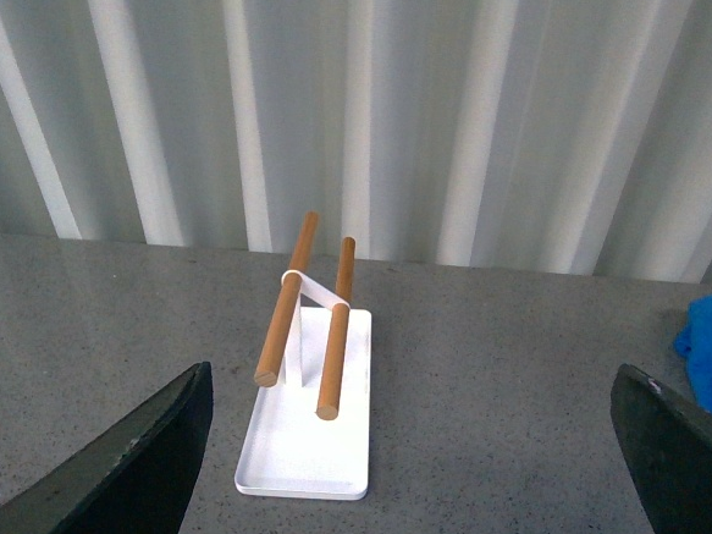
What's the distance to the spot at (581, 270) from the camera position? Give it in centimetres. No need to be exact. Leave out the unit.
71

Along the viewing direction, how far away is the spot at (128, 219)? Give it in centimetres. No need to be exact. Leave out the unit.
75

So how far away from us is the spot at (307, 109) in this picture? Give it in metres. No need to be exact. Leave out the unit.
0.63

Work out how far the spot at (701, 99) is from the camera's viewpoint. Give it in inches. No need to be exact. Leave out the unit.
23

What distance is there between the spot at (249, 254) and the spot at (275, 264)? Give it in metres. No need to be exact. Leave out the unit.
0.05

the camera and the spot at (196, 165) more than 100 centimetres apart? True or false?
false

